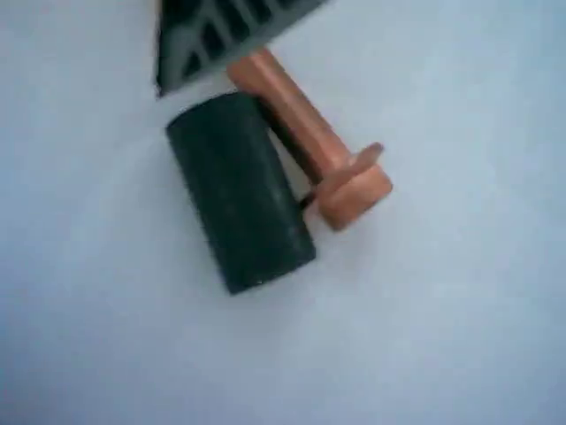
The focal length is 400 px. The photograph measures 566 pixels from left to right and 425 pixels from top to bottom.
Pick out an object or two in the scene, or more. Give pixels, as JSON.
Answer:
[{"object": "short black cylindrical sleeve", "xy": [240, 189]}, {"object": "copper-coloured bolt", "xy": [309, 142]}]

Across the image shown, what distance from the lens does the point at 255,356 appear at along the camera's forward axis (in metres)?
0.21

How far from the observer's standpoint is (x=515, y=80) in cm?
18.1

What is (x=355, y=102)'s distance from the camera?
0.19m

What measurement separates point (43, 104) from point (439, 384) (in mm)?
242

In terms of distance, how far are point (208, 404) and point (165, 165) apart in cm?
12.9

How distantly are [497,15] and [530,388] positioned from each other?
0.601 ft

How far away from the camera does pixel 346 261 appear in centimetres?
20.0

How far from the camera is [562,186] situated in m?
0.19

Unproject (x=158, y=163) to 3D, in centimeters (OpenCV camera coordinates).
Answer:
(-5.8, -2.1, 19.6)

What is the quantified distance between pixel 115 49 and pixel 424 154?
0.15 m

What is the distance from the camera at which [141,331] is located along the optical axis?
212 mm

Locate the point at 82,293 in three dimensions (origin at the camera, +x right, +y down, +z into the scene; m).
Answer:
(-0.101, 0.045, 0.210)

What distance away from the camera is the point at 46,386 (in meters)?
0.22

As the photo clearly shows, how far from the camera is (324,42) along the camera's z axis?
18.3 cm
